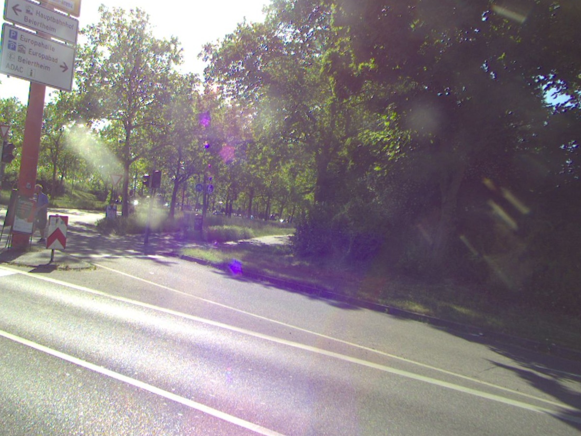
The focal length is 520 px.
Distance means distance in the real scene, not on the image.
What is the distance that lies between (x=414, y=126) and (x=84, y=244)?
11.3 meters

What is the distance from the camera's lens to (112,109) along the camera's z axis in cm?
3181

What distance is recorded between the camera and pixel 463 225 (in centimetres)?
1674

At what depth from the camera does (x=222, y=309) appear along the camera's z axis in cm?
892

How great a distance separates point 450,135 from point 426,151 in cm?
132

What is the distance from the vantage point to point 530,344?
1007 centimetres

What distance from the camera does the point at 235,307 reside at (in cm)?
935

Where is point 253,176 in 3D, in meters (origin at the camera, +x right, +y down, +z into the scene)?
(-2.23, -2.31, 30.26)

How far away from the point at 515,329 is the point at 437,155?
448 cm

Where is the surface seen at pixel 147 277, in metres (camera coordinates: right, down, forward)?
(-3.30, 1.31, 11.66)

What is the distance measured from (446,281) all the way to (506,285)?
5.16 ft

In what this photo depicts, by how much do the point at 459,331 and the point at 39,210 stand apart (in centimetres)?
1199

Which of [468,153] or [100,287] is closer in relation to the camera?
[100,287]

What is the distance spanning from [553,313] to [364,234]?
205 inches

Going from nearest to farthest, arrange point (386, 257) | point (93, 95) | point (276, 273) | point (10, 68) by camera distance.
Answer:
point (10, 68)
point (276, 273)
point (386, 257)
point (93, 95)

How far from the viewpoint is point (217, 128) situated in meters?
31.3

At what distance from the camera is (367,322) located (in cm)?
998

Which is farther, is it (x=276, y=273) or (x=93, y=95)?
(x=93, y=95)

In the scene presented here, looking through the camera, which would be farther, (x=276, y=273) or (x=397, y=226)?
(x=397, y=226)

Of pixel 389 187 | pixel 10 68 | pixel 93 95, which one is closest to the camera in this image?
pixel 10 68

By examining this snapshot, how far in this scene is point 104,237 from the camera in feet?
74.4

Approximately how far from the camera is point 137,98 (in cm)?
3218

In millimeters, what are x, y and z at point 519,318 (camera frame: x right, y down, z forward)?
(4815, 2065, 12018)
